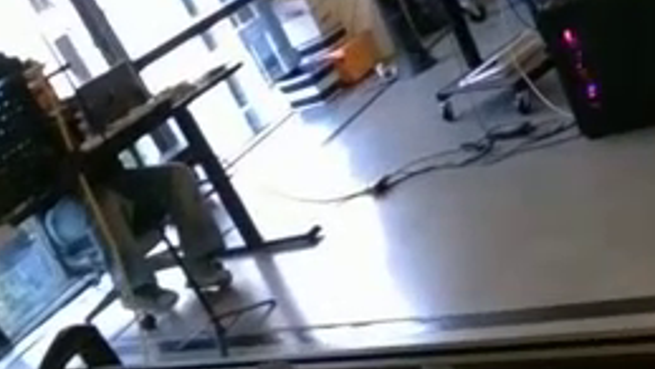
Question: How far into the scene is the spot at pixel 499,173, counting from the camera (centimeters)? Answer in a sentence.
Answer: The spot at pixel 499,173 is at a depth of 312.0 cm.

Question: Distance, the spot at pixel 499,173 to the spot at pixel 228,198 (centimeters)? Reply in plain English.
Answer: Straight-line distance, the spot at pixel 499,173 to the spot at pixel 228,198: 114.6 cm.

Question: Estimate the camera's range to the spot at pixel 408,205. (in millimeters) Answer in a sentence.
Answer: The camera is separated from the spot at pixel 408,205 by 3258 mm.

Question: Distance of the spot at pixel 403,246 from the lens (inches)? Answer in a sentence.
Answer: The camera sees the spot at pixel 403,246 at a depth of 115.1 in.

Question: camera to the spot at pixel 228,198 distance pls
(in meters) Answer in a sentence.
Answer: The camera is separated from the spot at pixel 228,198 by 3.530 m.

